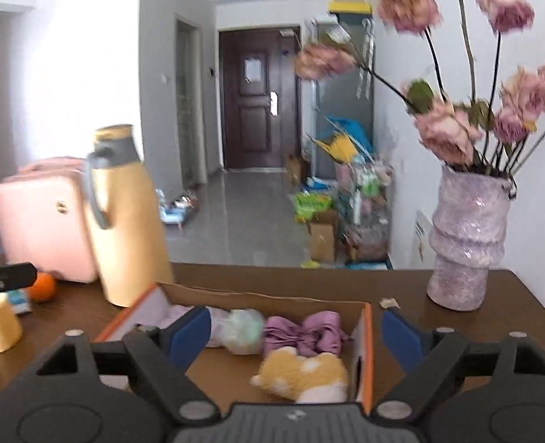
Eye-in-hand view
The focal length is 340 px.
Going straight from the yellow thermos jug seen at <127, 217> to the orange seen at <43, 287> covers eleven inches.
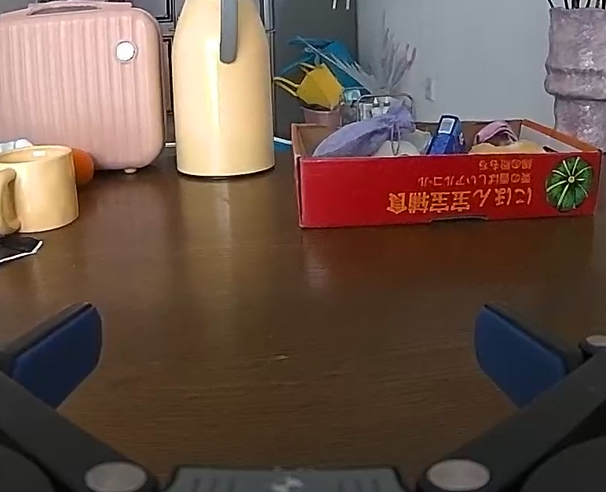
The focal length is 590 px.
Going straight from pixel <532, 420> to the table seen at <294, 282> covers fifteen inches.
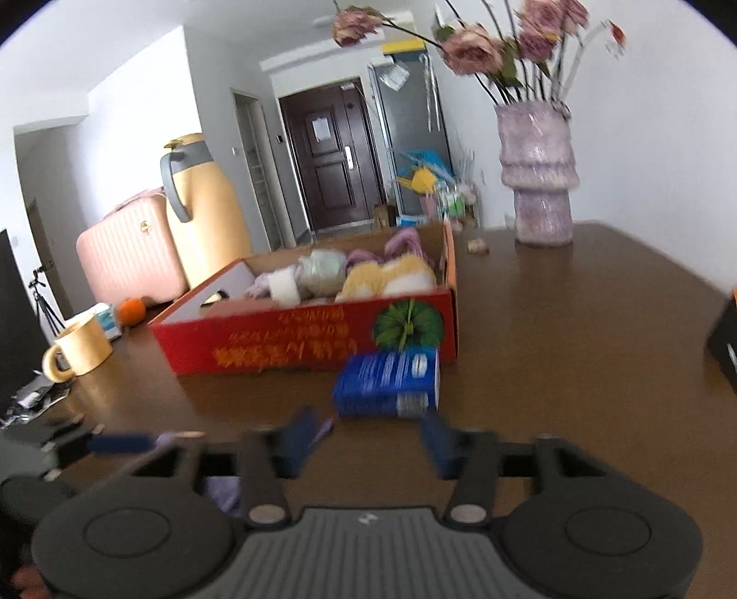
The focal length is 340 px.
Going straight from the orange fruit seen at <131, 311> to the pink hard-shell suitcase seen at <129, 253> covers five inches.
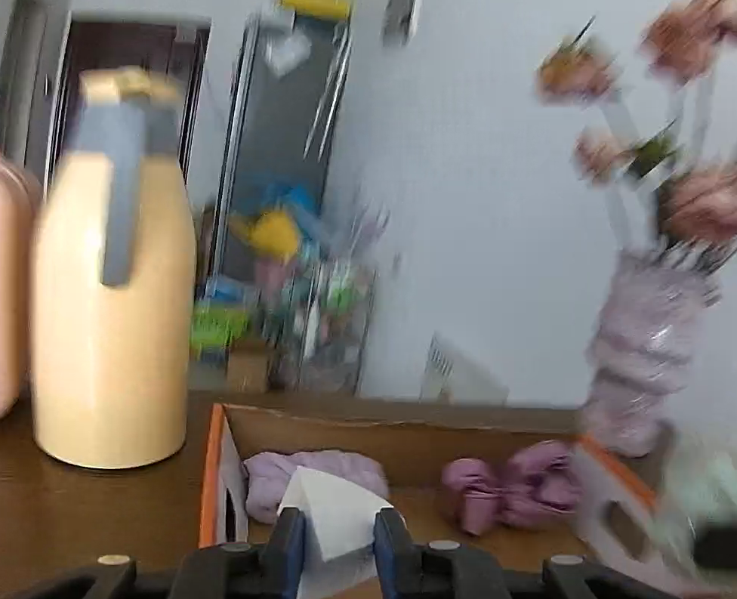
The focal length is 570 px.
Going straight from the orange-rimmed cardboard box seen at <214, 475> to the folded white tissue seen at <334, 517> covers eight inches.
